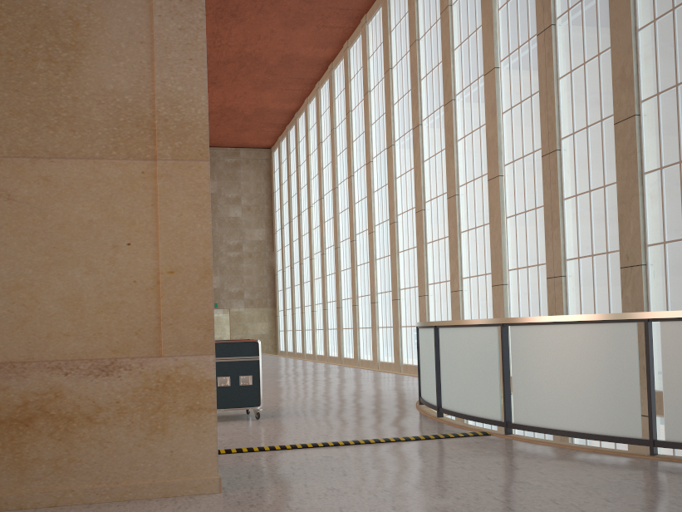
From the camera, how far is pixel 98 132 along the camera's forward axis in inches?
301

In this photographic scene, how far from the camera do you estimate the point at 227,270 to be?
61.7 metres

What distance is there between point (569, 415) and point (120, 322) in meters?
6.05

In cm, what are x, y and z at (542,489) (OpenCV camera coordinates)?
(203, 235, 731)

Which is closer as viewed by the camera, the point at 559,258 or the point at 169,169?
the point at 169,169

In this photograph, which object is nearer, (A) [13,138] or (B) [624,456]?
(A) [13,138]

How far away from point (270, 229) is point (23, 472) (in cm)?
5622

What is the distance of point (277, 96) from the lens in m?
50.0

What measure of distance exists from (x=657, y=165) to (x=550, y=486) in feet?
38.5

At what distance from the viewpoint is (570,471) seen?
8185 millimetres

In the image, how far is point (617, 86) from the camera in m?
18.3

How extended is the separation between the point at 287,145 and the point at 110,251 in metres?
50.3

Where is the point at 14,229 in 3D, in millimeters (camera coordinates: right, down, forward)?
(-3286, -265, 7332)

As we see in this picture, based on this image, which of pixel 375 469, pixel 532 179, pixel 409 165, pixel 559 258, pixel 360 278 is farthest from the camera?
pixel 360 278

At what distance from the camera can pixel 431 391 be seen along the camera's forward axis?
13831 mm

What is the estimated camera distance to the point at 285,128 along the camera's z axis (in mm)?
57665

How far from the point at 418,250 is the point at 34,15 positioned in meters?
24.2

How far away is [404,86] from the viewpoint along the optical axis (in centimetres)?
3285

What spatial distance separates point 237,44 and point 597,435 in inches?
1392

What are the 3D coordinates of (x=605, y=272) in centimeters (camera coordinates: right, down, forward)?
(670, 42, 1886)

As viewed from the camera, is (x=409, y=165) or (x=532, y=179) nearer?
(x=532, y=179)

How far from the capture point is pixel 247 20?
124ft

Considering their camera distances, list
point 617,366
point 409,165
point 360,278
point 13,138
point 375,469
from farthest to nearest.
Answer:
1. point 360,278
2. point 409,165
3. point 617,366
4. point 375,469
5. point 13,138
